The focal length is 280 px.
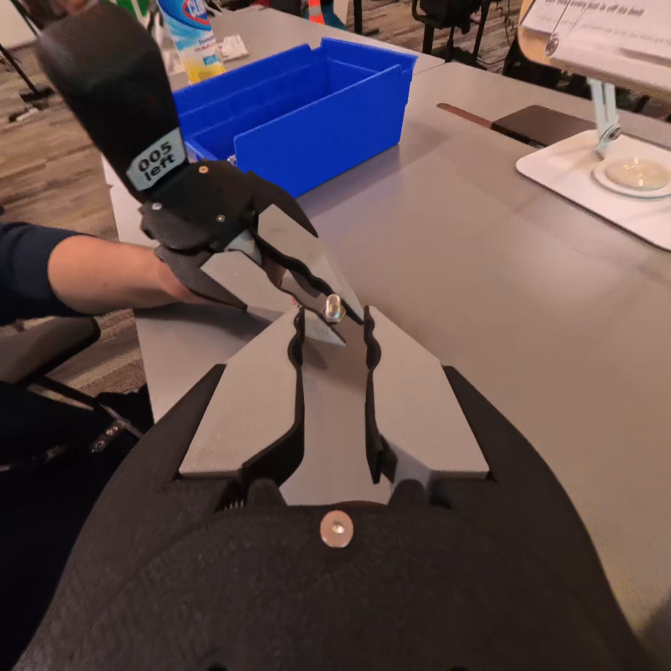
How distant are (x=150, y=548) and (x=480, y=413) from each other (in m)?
0.079

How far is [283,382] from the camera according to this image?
0.284ft

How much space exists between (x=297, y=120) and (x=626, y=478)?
0.438 metres

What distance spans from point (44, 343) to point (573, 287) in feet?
2.139

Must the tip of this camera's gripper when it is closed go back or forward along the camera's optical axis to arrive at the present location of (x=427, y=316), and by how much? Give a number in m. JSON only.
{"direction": "forward", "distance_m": 0.120}

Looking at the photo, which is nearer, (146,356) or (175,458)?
(175,458)

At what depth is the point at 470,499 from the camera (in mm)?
58

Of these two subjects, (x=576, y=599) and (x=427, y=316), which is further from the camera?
(x=427, y=316)

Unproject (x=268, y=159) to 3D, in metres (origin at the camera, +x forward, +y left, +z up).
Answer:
(0.338, 0.080, 0.211)

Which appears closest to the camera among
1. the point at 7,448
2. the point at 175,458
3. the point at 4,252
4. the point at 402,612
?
the point at 402,612

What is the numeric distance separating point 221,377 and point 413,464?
0.061 meters

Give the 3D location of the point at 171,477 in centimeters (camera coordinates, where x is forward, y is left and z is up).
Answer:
(6.1, 3.6, -3.1)

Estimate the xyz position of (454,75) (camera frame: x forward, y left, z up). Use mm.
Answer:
(585, -247, 540)

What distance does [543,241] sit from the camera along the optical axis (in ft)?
1.013

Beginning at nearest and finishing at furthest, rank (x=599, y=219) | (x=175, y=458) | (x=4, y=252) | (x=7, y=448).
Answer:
1. (x=175, y=458)
2. (x=7, y=448)
3. (x=4, y=252)
4. (x=599, y=219)

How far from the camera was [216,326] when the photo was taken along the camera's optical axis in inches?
11.61

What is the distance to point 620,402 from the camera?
0.695 feet

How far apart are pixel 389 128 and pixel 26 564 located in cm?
60.2

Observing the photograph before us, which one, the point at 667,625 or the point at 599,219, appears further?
the point at 599,219

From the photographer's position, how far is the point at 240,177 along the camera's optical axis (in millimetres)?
191

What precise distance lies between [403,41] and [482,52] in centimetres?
100.9

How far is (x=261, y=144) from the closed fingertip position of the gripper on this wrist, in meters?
0.275

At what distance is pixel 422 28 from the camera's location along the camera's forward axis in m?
3.366

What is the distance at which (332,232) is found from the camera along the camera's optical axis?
35.6 centimetres

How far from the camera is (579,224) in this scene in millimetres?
316

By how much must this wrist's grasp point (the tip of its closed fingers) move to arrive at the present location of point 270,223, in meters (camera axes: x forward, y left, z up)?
(0.035, 0.043, 0.060)

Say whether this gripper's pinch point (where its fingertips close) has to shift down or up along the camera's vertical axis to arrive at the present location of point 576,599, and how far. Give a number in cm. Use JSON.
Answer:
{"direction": "down", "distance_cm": 5.7}
